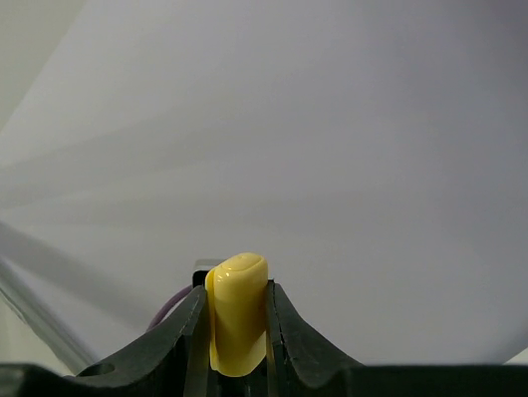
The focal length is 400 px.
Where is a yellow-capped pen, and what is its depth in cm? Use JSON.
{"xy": [236, 283], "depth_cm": 13.1}
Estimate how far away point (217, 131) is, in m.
0.651
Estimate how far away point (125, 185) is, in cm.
70.4
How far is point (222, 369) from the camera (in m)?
0.142
